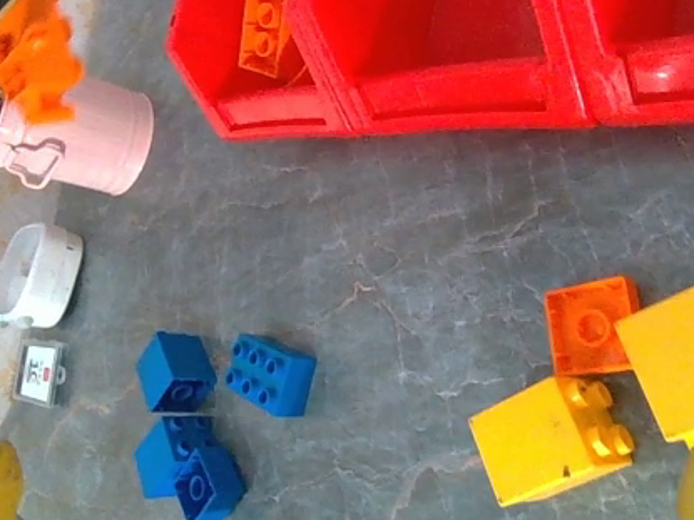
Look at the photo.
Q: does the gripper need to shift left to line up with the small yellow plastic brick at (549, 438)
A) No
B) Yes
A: A) No
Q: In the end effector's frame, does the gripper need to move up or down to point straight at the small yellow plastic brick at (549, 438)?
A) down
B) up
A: A) down
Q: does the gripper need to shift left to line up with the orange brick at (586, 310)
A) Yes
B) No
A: B) No
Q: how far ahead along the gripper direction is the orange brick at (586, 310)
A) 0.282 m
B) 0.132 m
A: B) 0.132 m
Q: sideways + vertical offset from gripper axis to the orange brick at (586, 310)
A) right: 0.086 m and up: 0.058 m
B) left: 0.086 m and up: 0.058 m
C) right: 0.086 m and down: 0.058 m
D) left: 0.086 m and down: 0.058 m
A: C) right: 0.086 m and down: 0.058 m
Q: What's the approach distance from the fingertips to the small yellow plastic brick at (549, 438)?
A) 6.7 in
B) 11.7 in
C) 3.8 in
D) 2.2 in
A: C) 3.8 in
